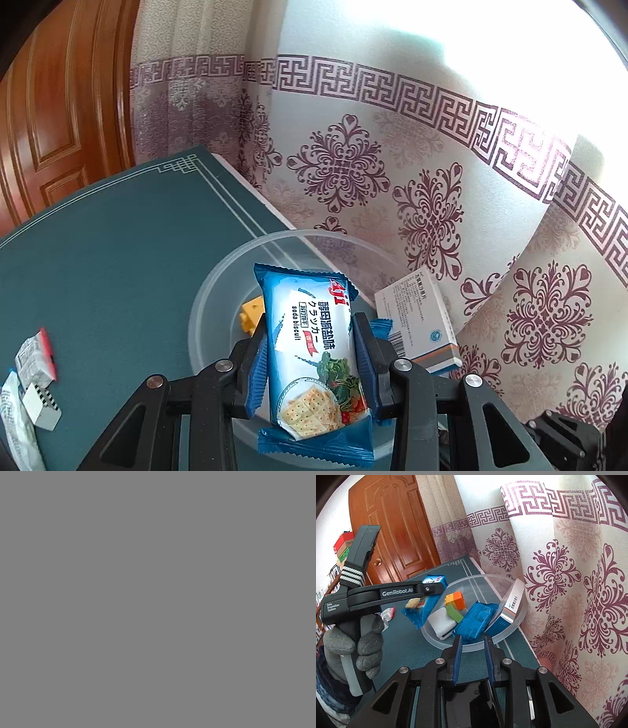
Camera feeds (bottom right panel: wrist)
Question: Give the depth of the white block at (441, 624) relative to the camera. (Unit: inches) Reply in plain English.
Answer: The camera sees the white block at (441, 624) at a depth of 8.6 in.

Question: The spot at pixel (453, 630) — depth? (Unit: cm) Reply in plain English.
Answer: Seen from the camera, the spot at pixel (453, 630) lies at a depth of 20.6 cm.

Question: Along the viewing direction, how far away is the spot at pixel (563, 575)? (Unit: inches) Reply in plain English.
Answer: The spot at pixel (563, 575) appears at a camera distance of 6.3 in.

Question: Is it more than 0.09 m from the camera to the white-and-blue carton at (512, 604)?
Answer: Yes.

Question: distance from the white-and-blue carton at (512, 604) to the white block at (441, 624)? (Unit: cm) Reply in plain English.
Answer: A string stretched from the white-and-blue carton at (512, 604) to the white block at (441, 624) would measure 13.2 cm.

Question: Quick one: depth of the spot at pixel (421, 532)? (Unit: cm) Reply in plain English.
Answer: The spot at pixel (421, 532) lies at roughly 76.6 cm from the camera.

